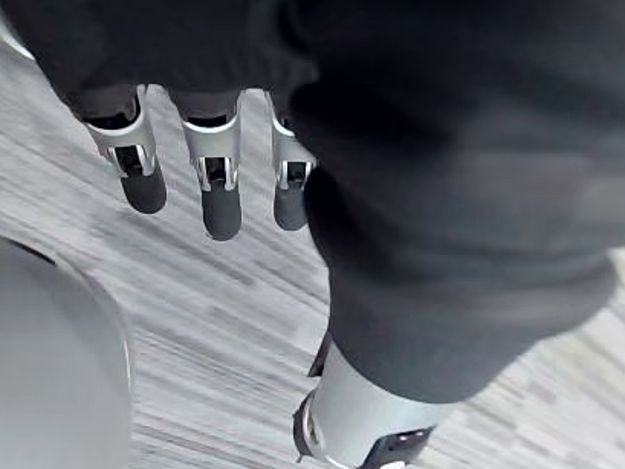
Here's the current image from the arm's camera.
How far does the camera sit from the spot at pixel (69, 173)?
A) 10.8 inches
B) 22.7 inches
B)
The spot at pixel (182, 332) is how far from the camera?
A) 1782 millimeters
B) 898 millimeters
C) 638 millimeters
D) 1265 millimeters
C)
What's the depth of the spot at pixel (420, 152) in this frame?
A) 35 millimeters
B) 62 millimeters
B)
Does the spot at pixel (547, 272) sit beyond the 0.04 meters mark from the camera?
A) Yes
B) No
A)
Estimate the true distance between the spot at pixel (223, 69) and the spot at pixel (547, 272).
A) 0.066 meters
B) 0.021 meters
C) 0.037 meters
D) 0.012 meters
A)
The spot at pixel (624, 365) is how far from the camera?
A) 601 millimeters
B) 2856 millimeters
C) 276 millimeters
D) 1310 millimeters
D)
